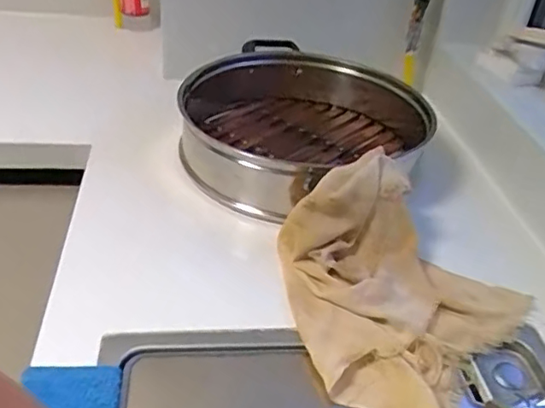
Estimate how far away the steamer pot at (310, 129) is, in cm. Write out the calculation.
Opposite edges: (182, 127), (436, 127)
Real span ≈ 39.6 cm
Span in pixels = 436 - 182 = 254 px
Focal length ≈ 570 px
Distance = focal length × real span / span in pixels = 570 × 39.6 / 254 = 88.9 cm
